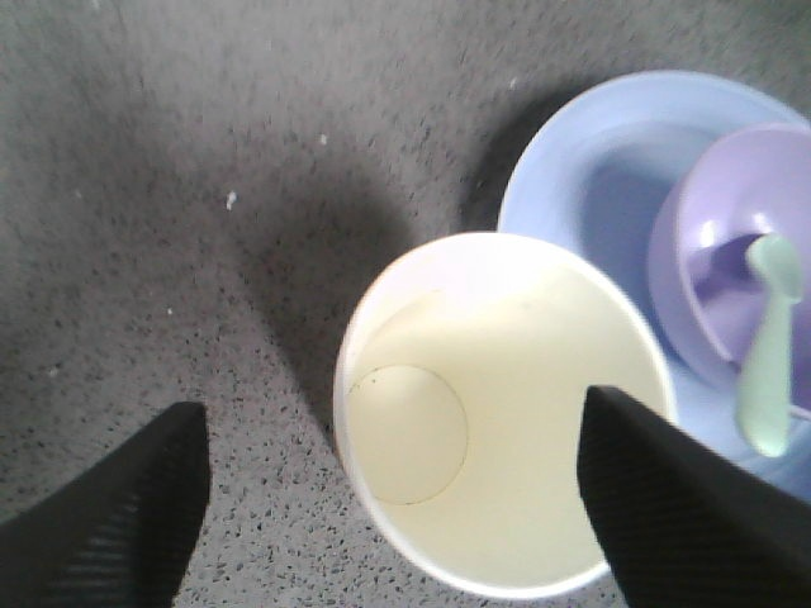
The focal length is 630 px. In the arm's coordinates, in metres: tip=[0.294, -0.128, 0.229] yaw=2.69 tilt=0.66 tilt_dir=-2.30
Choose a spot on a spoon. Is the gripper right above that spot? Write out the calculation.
Spoon: pixel (773, 260)
Where the gripper would land: (363, 435)
Gap right in the picture: about 0.225 m
Gap up in the picture: about 0.087 m
Picture right, in the arm's axes = (cos(yaw), sin(yaw)) = (cos(2.69), sin(2.69)) = (-0.900, 0.436)
Picture up, in the arm's axes = (-sin(yaw), cos(yaw)) = (-0.436, -0.900)
Move = gap right * picture right + gap up * picture up = 0.225 * (-0.900, 0.436) + 0.087 * (-0.436, -0.900) = (-0.240, 0.020) m
Goal = tip + move = (0.294, -0.128) + (-0.240, 0.020) = (0.054, -0.108) m
Length of the move = sqrt((-0.240)^2 + 0.020^2) = 0.241 m
Lined up (within 0.02 m)? 0.241 >= 0.02, so no
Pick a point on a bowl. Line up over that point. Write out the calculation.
Bowl: pixel (479, 338)
Where the gripper would land: (363, 435)
Gap right in the picture: about 0.050 m
Gap up in the picture: about 0.033 m
Picture right, in the arm's axes = (cos(yaw), sin(yaw)) = (cos(2.69), sin(2.69)) = (-0.900, 0.436)
Picture up, in the arm's axes = (-sin(yaw), cos(yaw)) = (-0.436, -0.900)
Move = gap right * picture right + gap up * picture up = 0.050 * (-0.900, 0.436) + 0.033 * (-0.436, -0.900) = (-0.059, -0.008) m
Goal = tip + move = (0.294, -0.128) + (-0.059, -0.008) = (0.235, -0.136) m
Length of the move = sqrt((-0.059)^2 + (-0.008)^2) = 0.060 m
Lined up before moving (within 0.02 m)? 0.060 >= 0.02, so no
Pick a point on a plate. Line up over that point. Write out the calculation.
Plate: pixel (592, 180)
Where the gripper would land: (363, 435)
Gap right in the picture: about 0.134 m
Gap up in the picture: about 0.124 m
Picture right, in the arm's axes = (cos(yaw), sin(yaw)) = (cos(2.69), sin(2.69)) = (-0.900, 0.436)
Picture up, in the arm's axes = (-sin(yaw), cos(yaw)) = (-0.436, -0.900)
Move = gap right * picture right + gap up * picture up = 0.134 * (-0.900, 0.436) + 0.124 * (-0.436, -0.900) = (-0.175, -0.053) m
Goal = tip + move = (0.294, -0.128) + (-0.175, -0.053) = (0.119, -0.181) m
Length of the move = sqrt((-0.175)^2 + (-0.053)^2) = 0.183 m
Lined up before moving (within 0.02 m)? 0.183 >= 0.02, so no
